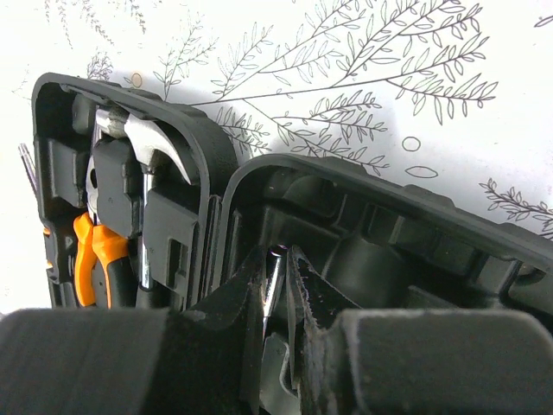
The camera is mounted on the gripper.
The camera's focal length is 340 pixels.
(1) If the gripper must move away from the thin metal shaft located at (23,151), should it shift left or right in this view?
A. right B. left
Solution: A. right
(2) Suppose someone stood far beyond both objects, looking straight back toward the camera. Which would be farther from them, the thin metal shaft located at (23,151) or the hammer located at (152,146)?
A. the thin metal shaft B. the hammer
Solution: B. the hammer
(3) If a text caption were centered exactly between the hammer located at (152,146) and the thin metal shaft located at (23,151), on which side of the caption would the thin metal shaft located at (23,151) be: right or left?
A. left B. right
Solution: A. left
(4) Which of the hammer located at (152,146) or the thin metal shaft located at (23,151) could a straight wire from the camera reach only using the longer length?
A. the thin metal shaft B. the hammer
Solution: A. the thin metal shaft
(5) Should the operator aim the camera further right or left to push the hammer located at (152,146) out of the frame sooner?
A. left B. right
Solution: B. right
